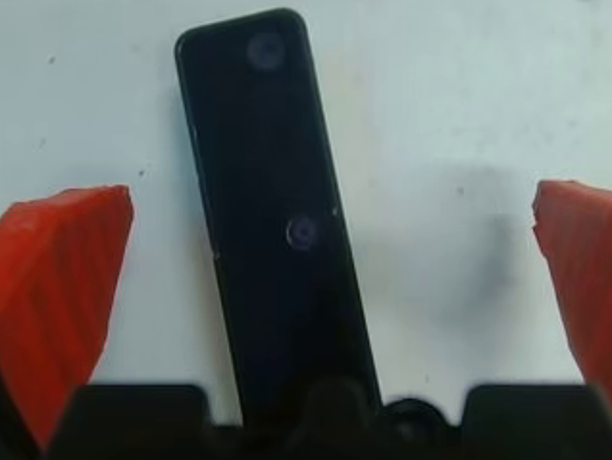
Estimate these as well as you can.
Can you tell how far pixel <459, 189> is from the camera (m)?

0.126

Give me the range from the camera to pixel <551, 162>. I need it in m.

0.125

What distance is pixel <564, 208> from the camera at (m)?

0.106

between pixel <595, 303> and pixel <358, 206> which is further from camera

pixel <358, 206>

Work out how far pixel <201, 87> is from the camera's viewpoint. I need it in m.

0.121

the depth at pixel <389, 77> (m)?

0.129

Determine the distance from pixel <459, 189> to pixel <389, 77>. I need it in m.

0.029

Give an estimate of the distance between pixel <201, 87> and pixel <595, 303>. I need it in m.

0.086

